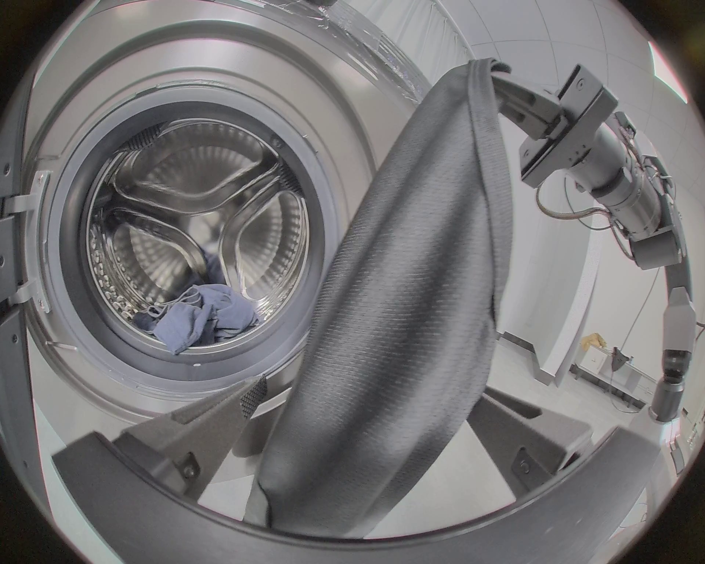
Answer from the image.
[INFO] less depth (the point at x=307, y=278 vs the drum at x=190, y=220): The point at x=307, y=278
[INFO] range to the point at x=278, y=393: 0.250 m
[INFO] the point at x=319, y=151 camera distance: 0.175 m
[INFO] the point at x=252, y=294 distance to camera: 0.478 m
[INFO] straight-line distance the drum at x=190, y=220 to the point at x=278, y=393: 0.380 m
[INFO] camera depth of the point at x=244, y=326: 0.343 m
